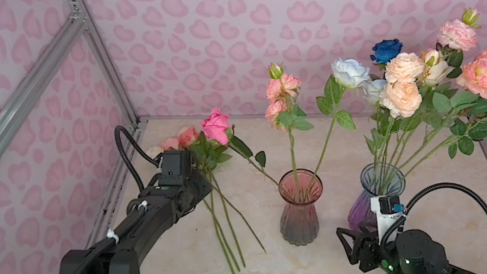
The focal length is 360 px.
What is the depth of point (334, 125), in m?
0.751
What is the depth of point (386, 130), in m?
0.748
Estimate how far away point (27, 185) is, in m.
0.786
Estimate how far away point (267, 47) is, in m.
1.069
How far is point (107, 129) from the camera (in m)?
1.133
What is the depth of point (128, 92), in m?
1.187
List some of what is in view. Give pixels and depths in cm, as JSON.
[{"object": "peach rose stem", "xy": [401, 98], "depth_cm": 66.6}, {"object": "pink carnation double stem", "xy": [453, 36], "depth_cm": 67.6}, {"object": "dark blue artificial rose", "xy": [383, 51], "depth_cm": 76.1}, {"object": "diagonal aluminium frame bar", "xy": [70, 30], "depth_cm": 88.6}]
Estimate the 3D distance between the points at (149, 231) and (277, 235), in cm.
45.1
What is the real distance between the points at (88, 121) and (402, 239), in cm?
90.6
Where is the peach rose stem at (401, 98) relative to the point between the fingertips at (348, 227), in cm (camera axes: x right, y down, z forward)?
8.1, -26.4, -9.9
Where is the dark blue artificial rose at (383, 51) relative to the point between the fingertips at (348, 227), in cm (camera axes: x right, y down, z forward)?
7.4, -37.6, -0.4
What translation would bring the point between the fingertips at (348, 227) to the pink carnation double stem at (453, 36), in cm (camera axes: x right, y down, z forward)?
18.4, -38.2, -8.9
